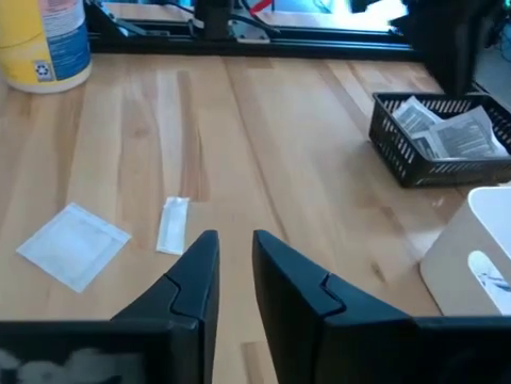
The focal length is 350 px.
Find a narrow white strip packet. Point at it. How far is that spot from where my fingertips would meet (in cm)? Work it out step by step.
Where the fingertips would meet: pixel (244, 250), depth: about 10.9 cm
Narrow white strip packet: pixel (175, 209), depth: about 30.9 cm
Forward = object depth - fingertip depth = 30.9 - 10.9 = 20.0 cm
Right of the fingertips: about -4.2 cm
Down from the fingertips: about -0.2 cm
Total distance = sqrt(forward^2 + right^2 + down^2) = sqrt(20.0^2 + (-4.2)^2 + (-0.2)^2) = 20.4 cm
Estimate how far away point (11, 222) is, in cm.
28.3
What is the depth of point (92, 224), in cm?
28.9
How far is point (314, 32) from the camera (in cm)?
55.5
